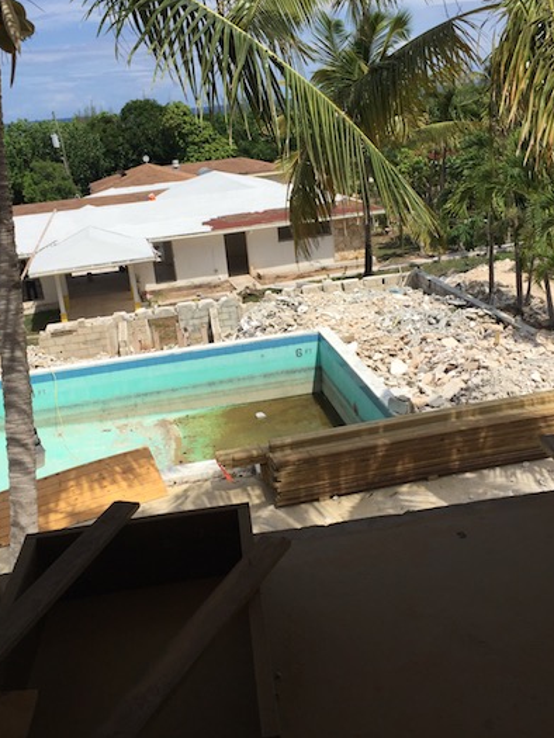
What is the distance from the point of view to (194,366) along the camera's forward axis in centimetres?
1713

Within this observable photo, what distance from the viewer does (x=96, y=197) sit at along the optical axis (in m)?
30.3

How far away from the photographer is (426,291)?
21533mm

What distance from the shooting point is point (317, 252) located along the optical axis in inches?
1054

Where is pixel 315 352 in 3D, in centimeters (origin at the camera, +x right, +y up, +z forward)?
(92, 40, 1743)

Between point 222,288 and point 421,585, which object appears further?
point 222,288

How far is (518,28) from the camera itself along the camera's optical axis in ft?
18.9

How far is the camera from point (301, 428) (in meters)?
15.0

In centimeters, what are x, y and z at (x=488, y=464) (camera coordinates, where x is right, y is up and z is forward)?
(280, -126, 969)

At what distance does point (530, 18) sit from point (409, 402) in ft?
26.0

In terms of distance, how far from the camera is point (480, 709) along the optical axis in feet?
7.09

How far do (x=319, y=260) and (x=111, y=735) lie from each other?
2631 cm

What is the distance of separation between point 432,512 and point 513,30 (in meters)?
4.45

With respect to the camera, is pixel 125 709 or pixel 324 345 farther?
pixel 324 345

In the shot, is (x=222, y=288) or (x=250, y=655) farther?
(x=222, y=288)

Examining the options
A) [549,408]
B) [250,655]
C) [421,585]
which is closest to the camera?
[250,655]

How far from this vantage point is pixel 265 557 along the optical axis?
7.82 ft

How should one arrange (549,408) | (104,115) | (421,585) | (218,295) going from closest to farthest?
(421,585)
(549,408)
(218,295)
(104,115)

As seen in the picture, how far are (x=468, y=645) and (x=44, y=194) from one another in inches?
1800

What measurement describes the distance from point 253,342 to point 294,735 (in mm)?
15168

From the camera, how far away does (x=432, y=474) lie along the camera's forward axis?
9634mm

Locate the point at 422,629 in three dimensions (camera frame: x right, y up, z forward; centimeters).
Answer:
(49, -88, 250)

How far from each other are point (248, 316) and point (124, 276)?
388 inches
